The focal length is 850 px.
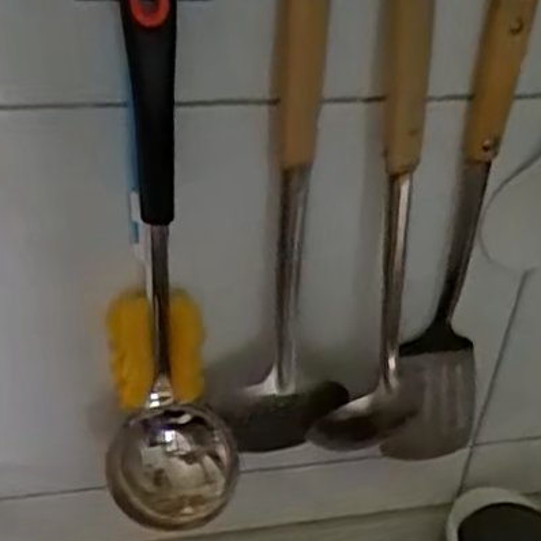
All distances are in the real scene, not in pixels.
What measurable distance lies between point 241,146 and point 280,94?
82 millimetres

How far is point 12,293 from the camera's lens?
543 mm

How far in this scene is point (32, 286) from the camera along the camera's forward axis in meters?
0.542

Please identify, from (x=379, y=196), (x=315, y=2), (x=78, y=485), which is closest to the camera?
(x=315, y=2)

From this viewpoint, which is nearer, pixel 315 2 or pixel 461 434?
pixel 315 2

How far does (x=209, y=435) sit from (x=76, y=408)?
0.366ft

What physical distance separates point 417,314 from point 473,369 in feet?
0.284

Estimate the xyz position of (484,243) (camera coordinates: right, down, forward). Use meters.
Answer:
(0.145, -0.018, 0.584)

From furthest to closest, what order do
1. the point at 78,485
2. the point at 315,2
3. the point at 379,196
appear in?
the point at 78,485, the point at 379,196, the point at 315,2

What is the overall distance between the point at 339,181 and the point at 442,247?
9.7 cm

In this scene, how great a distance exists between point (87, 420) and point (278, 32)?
30.0 cm

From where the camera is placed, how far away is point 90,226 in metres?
0.508

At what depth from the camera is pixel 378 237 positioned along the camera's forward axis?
548 millimetres

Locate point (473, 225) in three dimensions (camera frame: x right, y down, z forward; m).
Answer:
(0.135, -0.029, 0.573)

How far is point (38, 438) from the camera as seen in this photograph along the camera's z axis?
606 mm

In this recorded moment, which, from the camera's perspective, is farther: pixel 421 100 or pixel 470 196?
pixel 470 196

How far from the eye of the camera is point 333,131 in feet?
1.679

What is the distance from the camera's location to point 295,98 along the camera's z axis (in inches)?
19.23

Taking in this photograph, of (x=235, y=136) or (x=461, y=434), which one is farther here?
(x=461, y=434)

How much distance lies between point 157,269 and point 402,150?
0.162 metres

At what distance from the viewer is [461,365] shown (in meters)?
0.644

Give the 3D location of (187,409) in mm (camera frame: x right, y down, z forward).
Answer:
(-54, 90, 544)

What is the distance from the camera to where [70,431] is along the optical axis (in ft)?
1.989
